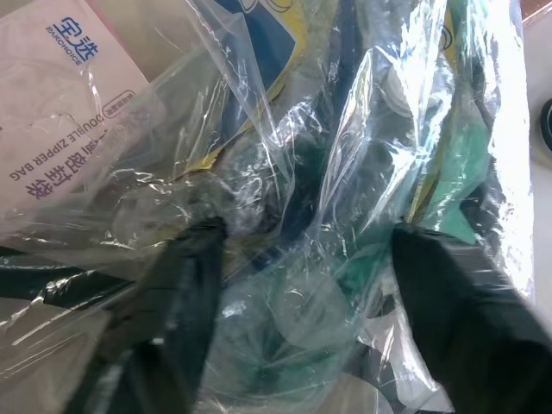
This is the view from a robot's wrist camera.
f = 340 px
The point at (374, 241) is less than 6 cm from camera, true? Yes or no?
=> No
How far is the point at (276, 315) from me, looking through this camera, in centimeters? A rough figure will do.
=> 10 cm
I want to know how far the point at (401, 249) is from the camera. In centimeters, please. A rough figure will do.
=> 10 cm
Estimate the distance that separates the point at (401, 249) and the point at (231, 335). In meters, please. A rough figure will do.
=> 0.06 m
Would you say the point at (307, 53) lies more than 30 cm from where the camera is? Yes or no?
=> No
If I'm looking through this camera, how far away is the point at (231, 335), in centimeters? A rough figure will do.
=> 10 cm
